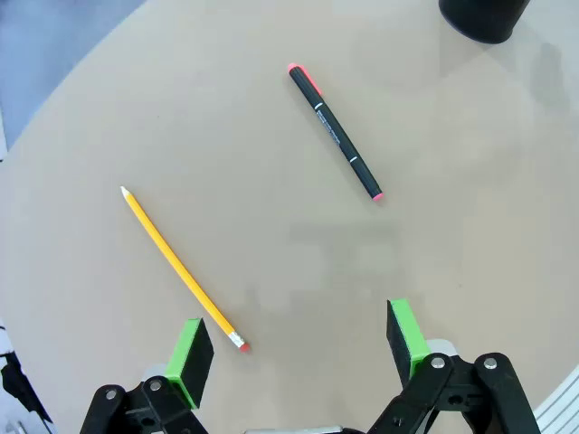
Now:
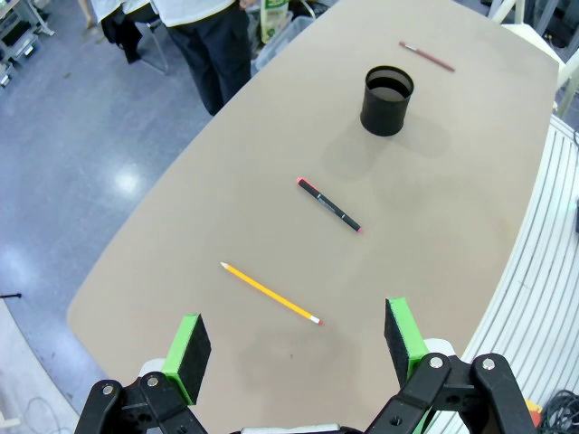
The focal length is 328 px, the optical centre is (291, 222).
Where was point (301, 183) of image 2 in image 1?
[295, 73]
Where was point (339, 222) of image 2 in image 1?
[343, 169]
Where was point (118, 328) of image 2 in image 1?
[8, 247]
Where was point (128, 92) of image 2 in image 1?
out of view
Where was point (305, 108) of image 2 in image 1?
out of view
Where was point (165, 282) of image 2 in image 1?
[58, 198]
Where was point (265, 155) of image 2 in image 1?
[252, 19]
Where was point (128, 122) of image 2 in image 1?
out of view
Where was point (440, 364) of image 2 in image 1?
on the gripper
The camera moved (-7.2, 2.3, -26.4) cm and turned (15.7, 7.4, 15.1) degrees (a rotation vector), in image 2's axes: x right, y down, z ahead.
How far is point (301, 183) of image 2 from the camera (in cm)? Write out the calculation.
Match in image 1: (295, 73)
Lens distortion: too large to triangulate
Depth ≈ 54.3 cm
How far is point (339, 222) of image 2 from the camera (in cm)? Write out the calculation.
Match in image 1: (343, 169)
Lens distortion: small
With the camera's turn undone = (343, 169) rotated by (-15.7, -7.4, -15.1) degrees = (297, 253)
Parallax in x = 297 − 339 = -42 px
Pixels from centre = 297 − 291 = 6 px
Depth = (focal length × move right − pixels from centre × move ahead) / parallax = (328 × (-7.2) − 6 × (-26.4)) / (-42) = (-2361.6 − (-158.4)) / (-42) = -2203.2 / (-42) = 52.5 cm
